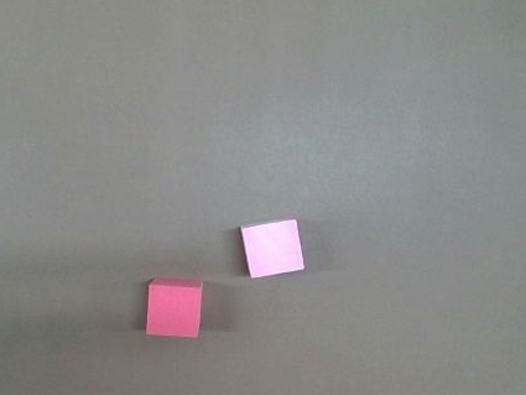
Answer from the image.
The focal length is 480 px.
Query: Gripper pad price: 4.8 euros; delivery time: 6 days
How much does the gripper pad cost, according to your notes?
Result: 4.8 euros
Query: gripper aperture needed for the red block at pixel (175,307)? [centimeters] Tell me briefly.
Result: Something like 6.3cm.
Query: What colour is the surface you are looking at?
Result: Plain grey
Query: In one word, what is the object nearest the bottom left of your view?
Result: Block
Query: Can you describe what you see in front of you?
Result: I see two small blocks resting close to each other on a plain surface. One is a little higher and further right than the other, and the rest of the surface is empty.
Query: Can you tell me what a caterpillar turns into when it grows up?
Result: A caterpillar turns into a butterfly or a moth.
